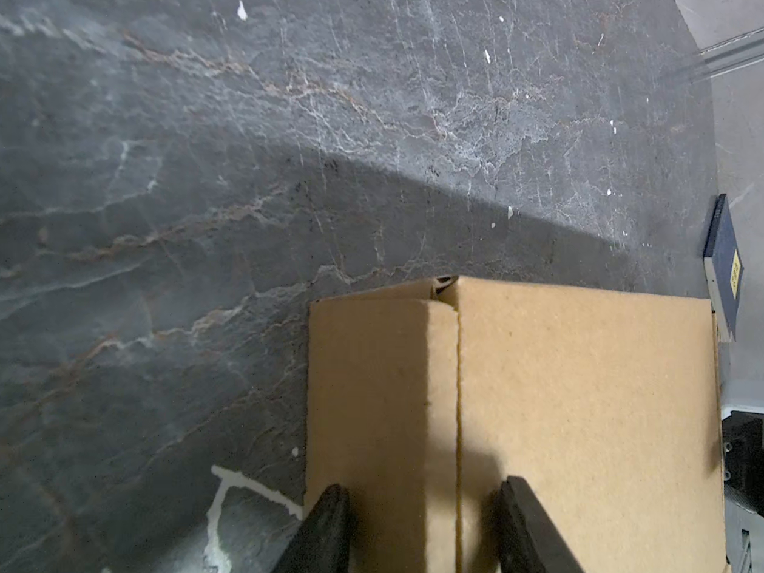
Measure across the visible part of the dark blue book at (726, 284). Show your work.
Real span ≈ 16.0 cm
Opposite edges: (713, 213), (735, 329)
Span in pixels = √((735 - 713)² + (329 - 213)²) = 118 px
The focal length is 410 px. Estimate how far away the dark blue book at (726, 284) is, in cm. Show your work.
Depth = focal length · real span / span in pixels = 410 · 16.0 / 118 = 55.6 cm
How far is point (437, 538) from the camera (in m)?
0.081
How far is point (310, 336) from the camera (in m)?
0.117
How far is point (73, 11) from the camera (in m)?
0.084
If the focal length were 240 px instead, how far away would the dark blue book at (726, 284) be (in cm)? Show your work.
Depth = focal length · real span / span in pixels = 240 · 16.0 / 118 = 32.5 cm
